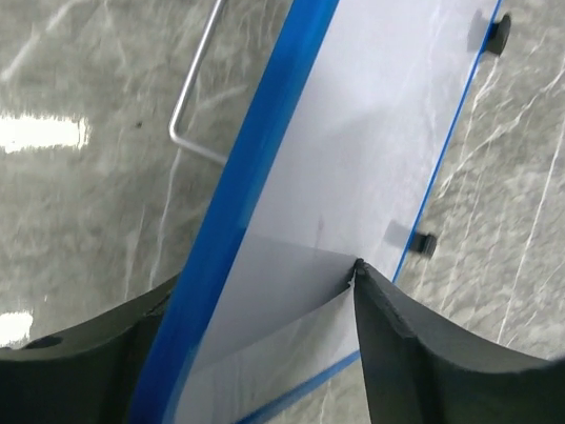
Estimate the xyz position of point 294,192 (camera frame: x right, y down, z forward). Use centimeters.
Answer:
(0.3, -0.4, 9.0)

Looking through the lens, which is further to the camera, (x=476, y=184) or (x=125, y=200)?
(x=476, y=184)

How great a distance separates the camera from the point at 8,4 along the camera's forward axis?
0.18m

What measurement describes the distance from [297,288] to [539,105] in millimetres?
317

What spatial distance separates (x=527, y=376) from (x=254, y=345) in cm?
6.5

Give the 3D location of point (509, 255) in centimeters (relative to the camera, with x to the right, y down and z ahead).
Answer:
(18.6, 3.5, 32.8)

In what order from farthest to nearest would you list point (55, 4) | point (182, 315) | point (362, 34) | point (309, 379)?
1. point (55, 4)
2. point (309, 379)
3. point (362, 34)
4. point (182, 315)

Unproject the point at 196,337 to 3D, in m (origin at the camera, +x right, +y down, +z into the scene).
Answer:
(-0.015, 0.022, 0.073)

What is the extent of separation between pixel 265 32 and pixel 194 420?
7.93 inches

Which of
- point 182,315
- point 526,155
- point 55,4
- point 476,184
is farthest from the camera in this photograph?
point 526,155

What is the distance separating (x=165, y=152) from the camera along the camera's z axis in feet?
0.69

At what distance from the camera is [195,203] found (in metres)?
0.22

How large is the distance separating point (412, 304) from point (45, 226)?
169mm

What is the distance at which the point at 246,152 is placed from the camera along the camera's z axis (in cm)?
7.5

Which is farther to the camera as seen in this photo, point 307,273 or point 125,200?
point 125,200

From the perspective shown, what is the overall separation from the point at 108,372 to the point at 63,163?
0.15 m

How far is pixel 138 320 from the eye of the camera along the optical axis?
0.09m

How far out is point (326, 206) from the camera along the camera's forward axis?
10.9 centimetres

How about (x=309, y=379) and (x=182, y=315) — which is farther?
(x=309, y=379)

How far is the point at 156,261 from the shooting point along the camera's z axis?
0.702 ft

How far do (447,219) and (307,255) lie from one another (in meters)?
0.22

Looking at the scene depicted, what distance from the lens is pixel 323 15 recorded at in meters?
0.08

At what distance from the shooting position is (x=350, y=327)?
17.1 cm
